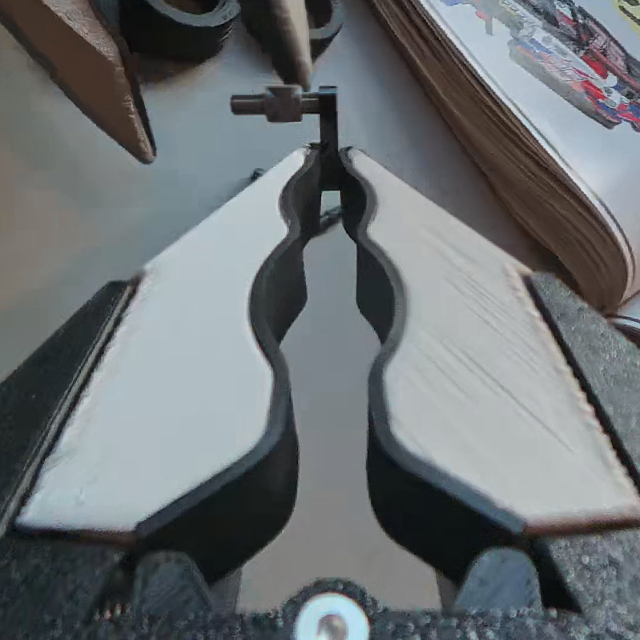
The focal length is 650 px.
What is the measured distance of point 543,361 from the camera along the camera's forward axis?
3.27 inches

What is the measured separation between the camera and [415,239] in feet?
0.340

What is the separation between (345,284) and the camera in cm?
24.3

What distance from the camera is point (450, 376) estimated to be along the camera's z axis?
0.267ft

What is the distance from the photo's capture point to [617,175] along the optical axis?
26.7 cm

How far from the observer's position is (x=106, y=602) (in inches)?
2.50

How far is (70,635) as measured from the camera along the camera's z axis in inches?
2.23
